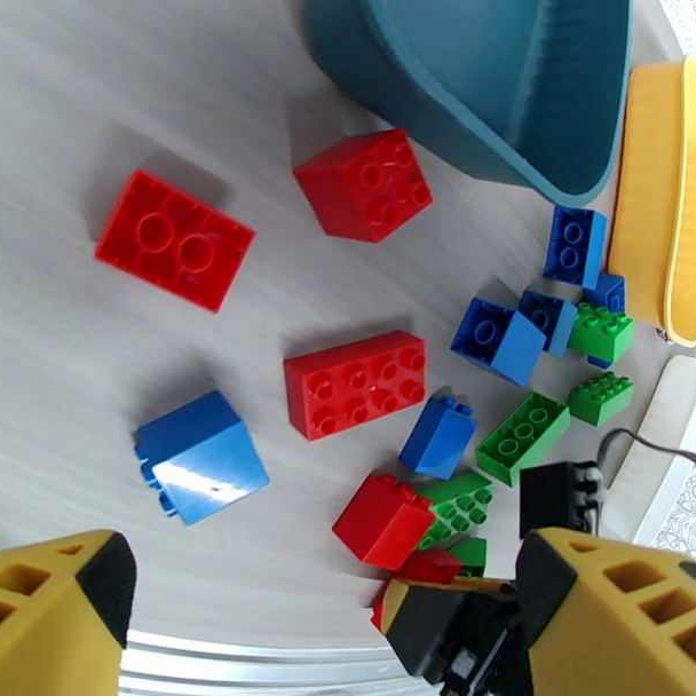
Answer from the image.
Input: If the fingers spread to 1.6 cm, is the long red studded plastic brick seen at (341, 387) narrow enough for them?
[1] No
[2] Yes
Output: 1
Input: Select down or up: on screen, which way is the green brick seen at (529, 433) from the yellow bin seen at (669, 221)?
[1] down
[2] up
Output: 1
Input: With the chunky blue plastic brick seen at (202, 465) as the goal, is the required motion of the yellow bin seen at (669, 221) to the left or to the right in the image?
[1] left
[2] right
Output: 1
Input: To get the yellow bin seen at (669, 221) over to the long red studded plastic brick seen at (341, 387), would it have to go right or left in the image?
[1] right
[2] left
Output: 2
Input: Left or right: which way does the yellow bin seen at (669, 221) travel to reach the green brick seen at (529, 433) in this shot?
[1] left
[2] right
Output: 1
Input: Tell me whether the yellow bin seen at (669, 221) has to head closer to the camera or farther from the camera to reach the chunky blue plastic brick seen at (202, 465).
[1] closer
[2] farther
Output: 1
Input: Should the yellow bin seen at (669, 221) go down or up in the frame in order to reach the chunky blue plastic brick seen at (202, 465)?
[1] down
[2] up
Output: 1
